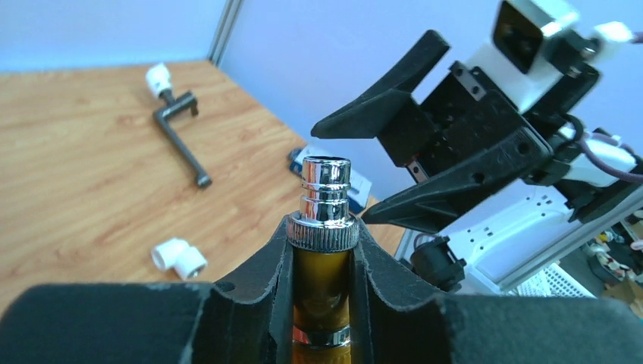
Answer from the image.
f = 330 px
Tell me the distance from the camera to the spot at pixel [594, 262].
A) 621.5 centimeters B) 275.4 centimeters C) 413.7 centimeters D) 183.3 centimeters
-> C
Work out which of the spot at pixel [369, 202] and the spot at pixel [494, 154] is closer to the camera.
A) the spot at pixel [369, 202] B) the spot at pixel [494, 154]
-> B
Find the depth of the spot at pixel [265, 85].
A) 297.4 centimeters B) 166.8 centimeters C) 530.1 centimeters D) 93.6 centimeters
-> D
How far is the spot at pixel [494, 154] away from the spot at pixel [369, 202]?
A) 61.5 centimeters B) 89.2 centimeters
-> A
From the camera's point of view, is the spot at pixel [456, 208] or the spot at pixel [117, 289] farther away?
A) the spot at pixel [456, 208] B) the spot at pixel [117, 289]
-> A
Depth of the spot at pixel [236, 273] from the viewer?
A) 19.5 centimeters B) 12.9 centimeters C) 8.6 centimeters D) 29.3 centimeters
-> C
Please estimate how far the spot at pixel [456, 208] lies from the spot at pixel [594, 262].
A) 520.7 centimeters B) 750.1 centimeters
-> A
